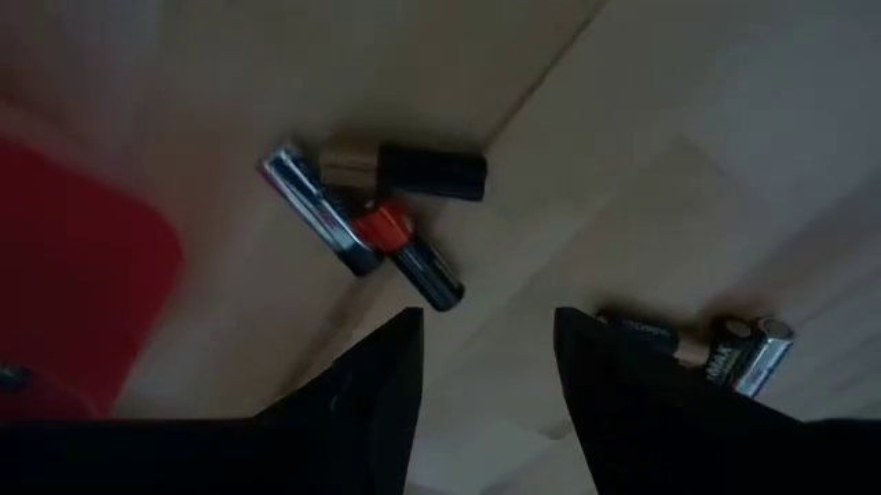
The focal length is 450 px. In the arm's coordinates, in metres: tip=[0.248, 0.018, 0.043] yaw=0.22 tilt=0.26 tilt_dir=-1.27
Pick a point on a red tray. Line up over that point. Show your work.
Red tray: at (69, 261)
Spot straight below the gripper: (472, 215)
Offset right in the image ≈ -0.115 m
Offset up in the image ≈ 0.004 m
Image right, in the arm's axes = (cos(yaw), sin(yaw)) = (cos(0.22), sin(0.22)) = (0.976, 0.218)
Image up, in the arm's axes = (-sin(yaw), cos(yaw)) = (-0.218, 0.976)
Move = offset right × image right + offset up × image up = -0.115 × (0.976, 0.218) + 0.004 × (-0.218, 0.976) = (-0.113, -0.021) m
Goal = tip + move = (0.248, 0.018) + (-0.113, -0.021) = (0.135, -0.003) m
Distance to move = √((-0.113)² + (-0.021)²) = 0.115 m
Lined up already (within 0.02 m)? 0.115 ≥ 0.02, so no
